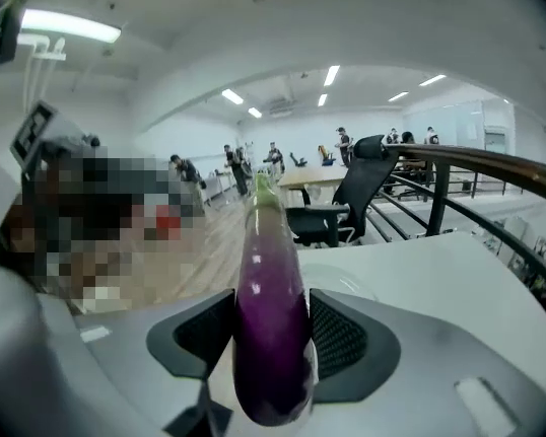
Please report the distance between the lens and the long purple eggplant at <273, 335>. I need it in m. Number only. 0.08
Next: the spot at <167, 96> or the plate at <358, 287>, which is closer to the camera? plate at <358, 287>
Camera distance of the spot at <147, 147>? I need it in m. Number only. 2.50
What distance is the spot at <173, 137> from the camera at? I need it in m. Number only. 3.10
Could you estimate how far the spot at <333, 229> is from the camera? I need it in m. Number only. 0.84
